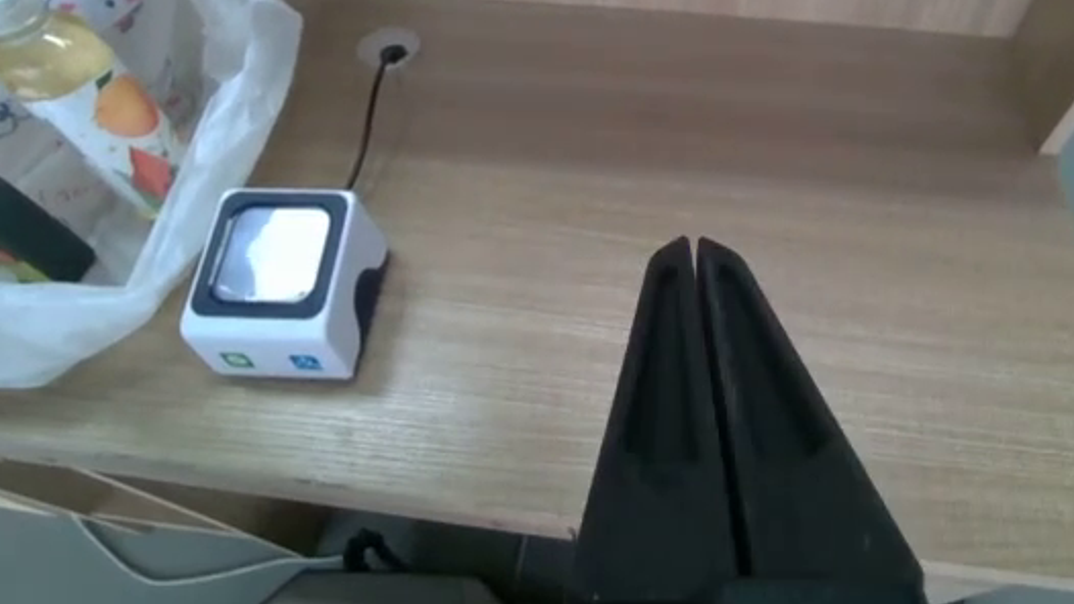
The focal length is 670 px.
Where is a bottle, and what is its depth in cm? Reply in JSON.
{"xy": [50, 60], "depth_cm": 40.1}
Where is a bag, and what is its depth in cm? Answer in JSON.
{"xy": [194, 21], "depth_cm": 54.2}
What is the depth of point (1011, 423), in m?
0.42
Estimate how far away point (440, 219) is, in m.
0.51
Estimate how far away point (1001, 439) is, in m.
0.42
